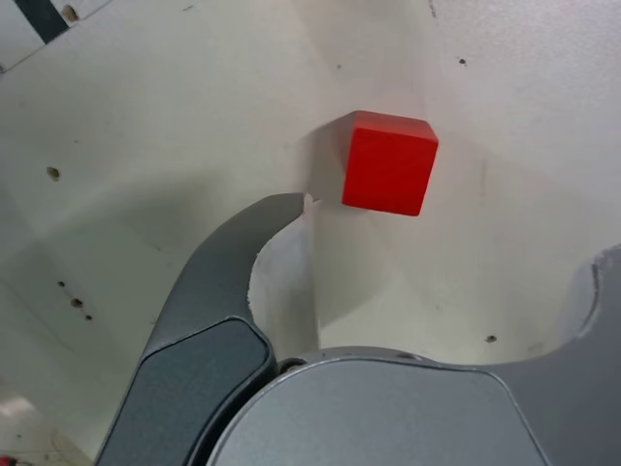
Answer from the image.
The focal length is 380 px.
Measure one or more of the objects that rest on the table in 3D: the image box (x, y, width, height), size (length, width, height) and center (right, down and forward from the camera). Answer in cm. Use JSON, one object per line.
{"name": "red cube", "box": [343, 112, 96, 104], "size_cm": [4.1, 3.9, 4.0], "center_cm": [4.0, -3.9, 20.0]}

